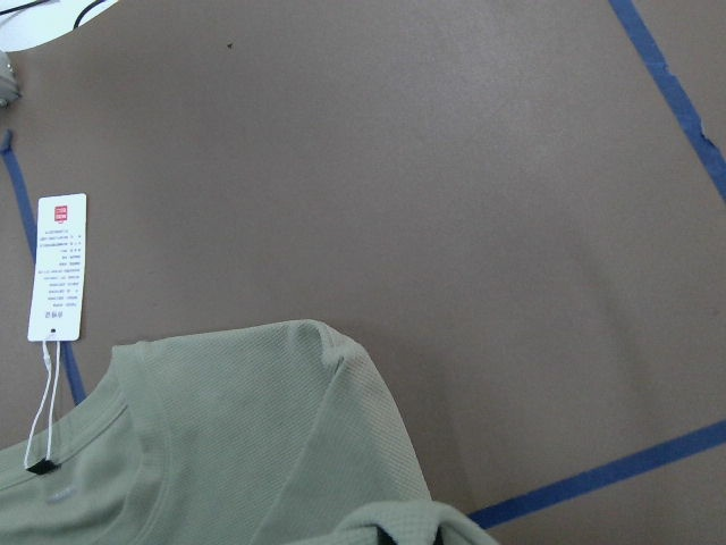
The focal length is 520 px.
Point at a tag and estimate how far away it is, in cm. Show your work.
Location: (61, 215)
Edge pixels: (53, 339), (65, 195)
Span in the image = sqrt((65 - 53)**2 + (339 - 195)**2) = 144 px
Real span ~ 9.9 cm
Distance = focal length * real span / span in the image = 520 * 9.9 / 144 = 35.8 cm
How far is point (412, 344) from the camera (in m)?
0.293
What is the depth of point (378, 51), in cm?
31.8
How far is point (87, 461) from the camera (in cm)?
33.2
